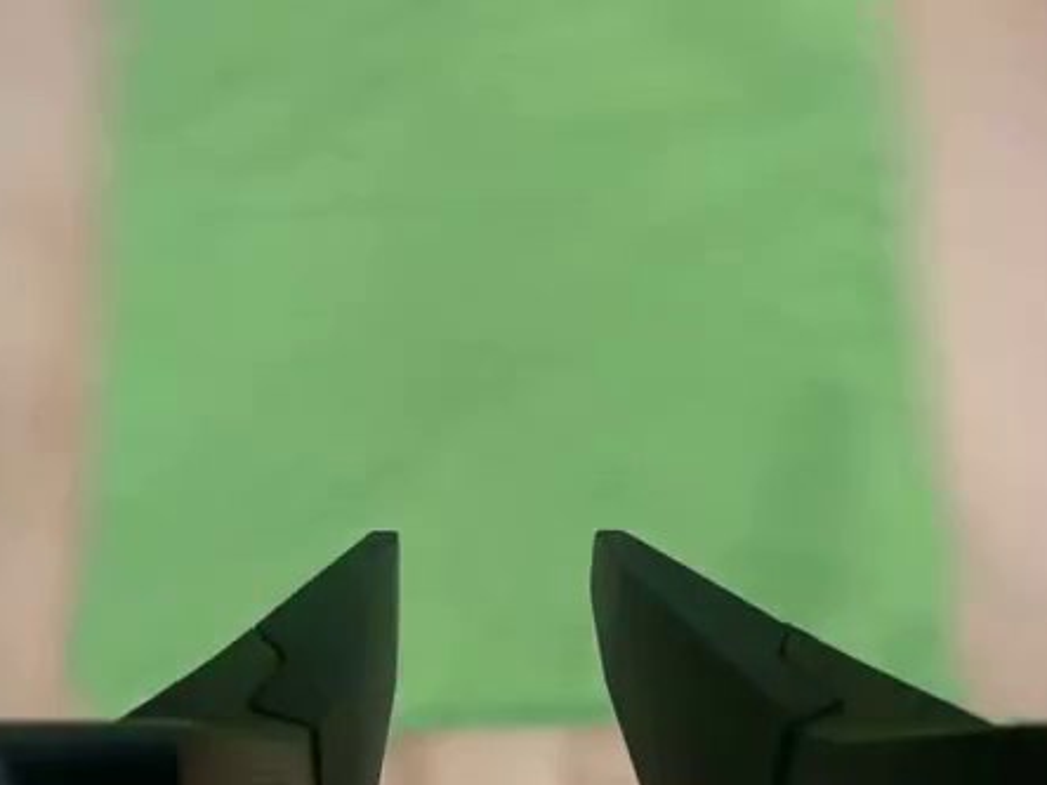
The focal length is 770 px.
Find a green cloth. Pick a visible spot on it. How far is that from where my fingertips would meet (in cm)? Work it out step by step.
Where the fingertips would meet: pixel (514, 557), depth ≈ 10.9 cm
Green cloth: pixel (505, 321), depth ≈ 26.3 cm
Forward = object depth − fingertip depth = 26.3 − 10.9 = 15.4 cm
Right of the fingertips ≈ 1.2 cm
Down from the fingertips ≈ -5.5 cm
Distance = √(forward² + right² + down²) = √(15.4² + 1.2² + (-5.5)²) = 16.4 cm
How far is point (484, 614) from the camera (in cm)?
24.6
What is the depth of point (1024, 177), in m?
0.220
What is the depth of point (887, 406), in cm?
22.0
